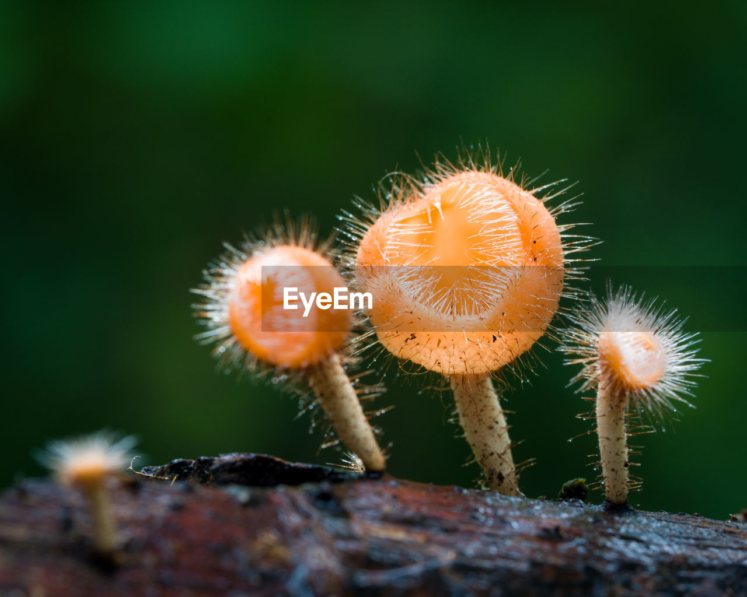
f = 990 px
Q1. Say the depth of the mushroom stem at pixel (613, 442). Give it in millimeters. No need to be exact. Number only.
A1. 90

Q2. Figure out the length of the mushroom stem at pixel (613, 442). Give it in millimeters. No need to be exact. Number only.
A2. 11

